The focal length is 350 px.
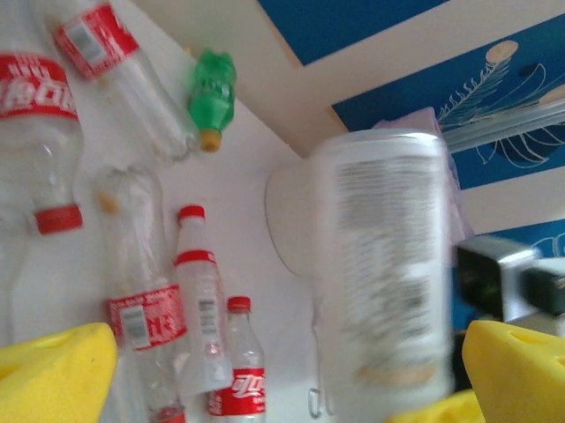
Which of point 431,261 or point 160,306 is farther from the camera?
point 160,306

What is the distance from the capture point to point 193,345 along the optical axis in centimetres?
33.1

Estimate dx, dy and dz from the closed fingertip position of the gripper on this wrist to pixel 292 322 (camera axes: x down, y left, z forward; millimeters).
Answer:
(160, -15, 515)

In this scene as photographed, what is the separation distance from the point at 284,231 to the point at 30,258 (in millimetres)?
393

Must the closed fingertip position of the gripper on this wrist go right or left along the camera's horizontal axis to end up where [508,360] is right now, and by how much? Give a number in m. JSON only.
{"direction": "right", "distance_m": 0.048}

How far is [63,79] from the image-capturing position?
26.1cm

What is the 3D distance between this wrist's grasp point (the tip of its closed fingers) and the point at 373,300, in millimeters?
81

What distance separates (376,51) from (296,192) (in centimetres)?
27.1

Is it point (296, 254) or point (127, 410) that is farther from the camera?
point (296, 254)

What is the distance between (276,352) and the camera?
54.0cm

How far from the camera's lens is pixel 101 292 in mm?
311

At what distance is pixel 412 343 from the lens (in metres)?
0.16

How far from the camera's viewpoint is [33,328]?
25.7cm

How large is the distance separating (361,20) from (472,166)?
47.4 cm

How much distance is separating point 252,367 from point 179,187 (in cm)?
23.1

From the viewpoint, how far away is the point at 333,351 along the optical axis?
6.78 inches

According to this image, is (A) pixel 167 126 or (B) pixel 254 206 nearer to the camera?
(A) pixel 167 126

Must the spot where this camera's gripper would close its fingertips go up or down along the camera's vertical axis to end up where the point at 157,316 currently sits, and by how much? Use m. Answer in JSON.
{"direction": "down", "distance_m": 0.054}

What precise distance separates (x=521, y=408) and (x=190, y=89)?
1.698 feet

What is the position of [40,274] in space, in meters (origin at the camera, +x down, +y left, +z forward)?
(0.050, 0.191, 0.270)

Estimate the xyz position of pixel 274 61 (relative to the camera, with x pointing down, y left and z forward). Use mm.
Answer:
(-251, 15, 578)

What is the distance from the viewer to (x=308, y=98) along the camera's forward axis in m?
0.67

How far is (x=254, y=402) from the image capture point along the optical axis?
369 mm

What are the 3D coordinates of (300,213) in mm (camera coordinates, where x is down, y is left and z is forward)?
(4, -30, 586)

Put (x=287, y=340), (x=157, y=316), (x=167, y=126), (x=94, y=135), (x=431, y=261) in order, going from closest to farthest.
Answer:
1. (x=431, y=261)
2. (x=157, y=316)
3. (x=94, y=135)
4. (x=167, y=126)
5. (x=287, y=340)

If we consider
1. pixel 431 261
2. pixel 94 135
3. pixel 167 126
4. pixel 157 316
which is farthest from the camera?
pixel 167 126

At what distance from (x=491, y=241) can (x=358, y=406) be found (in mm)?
128
